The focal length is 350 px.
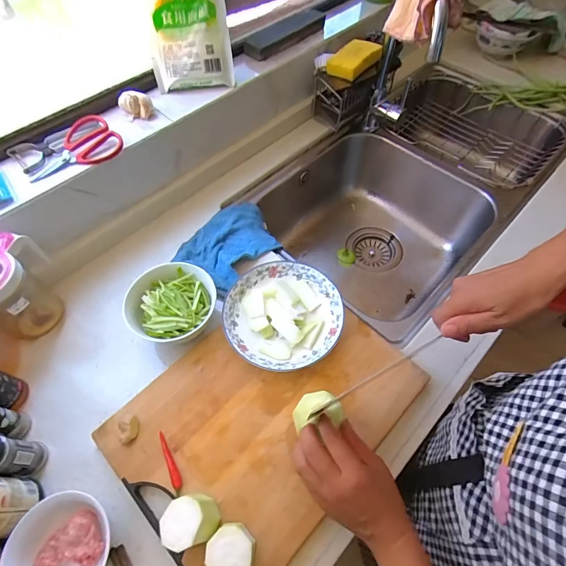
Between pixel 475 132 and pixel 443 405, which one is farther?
pixel 475 132

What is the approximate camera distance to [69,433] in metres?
0.480

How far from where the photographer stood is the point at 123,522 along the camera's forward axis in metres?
0.423

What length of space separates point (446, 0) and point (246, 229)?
464mm

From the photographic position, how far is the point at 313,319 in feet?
1.720

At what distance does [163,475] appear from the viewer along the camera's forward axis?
428 mm

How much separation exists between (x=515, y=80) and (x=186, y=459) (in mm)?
1099

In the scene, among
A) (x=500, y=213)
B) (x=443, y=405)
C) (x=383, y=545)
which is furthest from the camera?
(x=500, y=213)

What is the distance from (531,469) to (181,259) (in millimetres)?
526

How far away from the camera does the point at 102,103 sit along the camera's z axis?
579 millimetres

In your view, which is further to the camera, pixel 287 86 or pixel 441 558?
pixel 287 86

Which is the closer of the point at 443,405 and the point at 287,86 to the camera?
the point at 443,405

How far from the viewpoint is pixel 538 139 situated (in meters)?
0.872

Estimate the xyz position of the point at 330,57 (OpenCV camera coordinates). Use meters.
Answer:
(0.093, -0.439, 0.675)

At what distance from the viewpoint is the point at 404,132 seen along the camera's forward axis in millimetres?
933

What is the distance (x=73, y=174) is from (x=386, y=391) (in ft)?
1.810

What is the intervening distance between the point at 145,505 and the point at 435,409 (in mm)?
396

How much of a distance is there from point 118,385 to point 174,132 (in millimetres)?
441

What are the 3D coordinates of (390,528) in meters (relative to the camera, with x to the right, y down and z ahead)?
(0.103, 0.235, 0.332)

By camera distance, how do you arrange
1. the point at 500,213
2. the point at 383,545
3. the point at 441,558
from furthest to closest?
the point at 500,213 → the point at 441,558 → the point at 383,545

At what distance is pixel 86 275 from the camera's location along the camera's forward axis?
0.593 metres

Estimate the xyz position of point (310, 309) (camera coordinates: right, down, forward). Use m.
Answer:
(0.042, 0.040, 0.532)

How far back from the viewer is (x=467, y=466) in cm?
35.8
